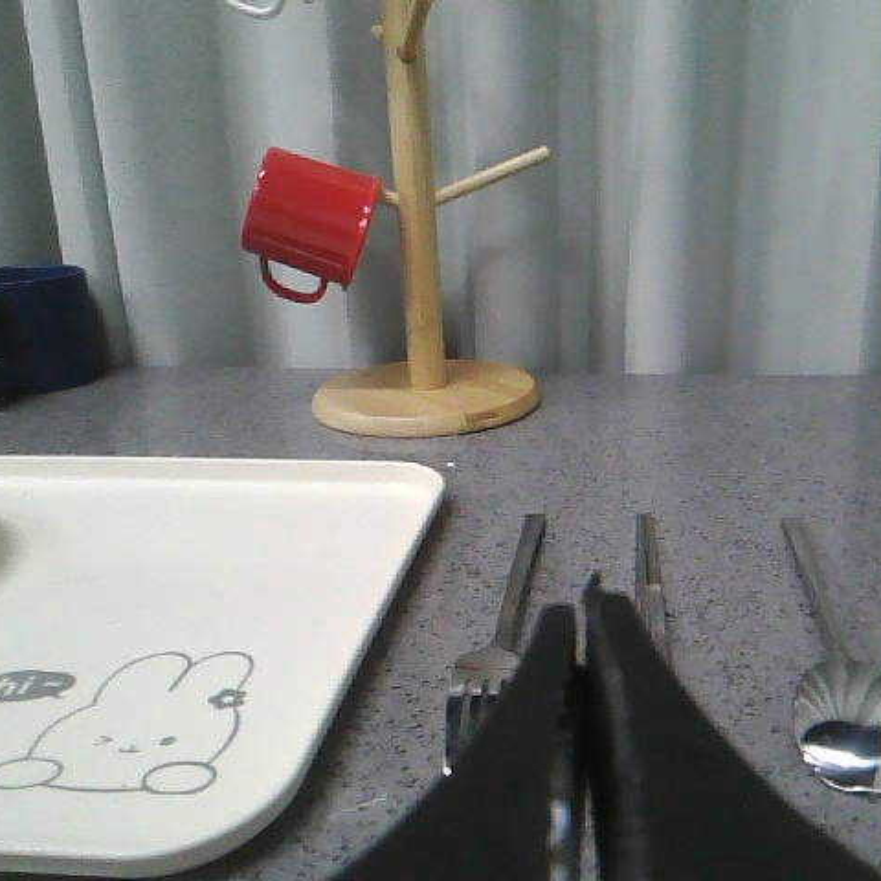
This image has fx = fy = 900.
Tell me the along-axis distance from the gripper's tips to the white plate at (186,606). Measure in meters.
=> The white plate at (186,606) is 0.209 meters ahead.
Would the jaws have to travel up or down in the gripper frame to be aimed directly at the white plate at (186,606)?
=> Move the gripper down.
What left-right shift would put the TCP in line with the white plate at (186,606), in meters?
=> Just about 0.155 meters to the left.
